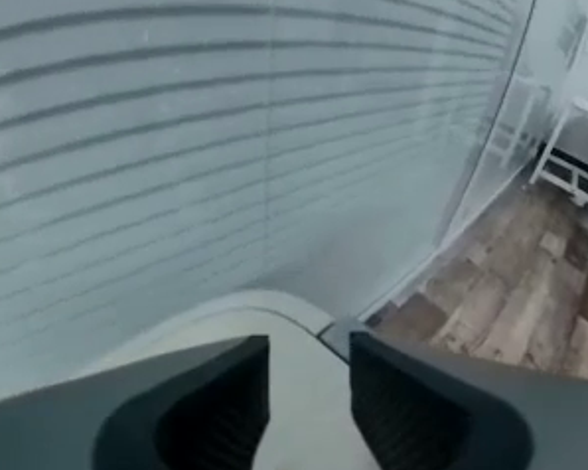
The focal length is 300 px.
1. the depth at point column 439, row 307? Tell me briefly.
Roughly 0.657 metres from the viewpoint.
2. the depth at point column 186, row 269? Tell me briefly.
Roughly 0.243 metres from the viewpoint.
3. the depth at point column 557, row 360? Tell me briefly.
Roughly 0.545 metres from the viewpoint.
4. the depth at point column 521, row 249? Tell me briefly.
Roughly 0.782 metres from the viewpoint.
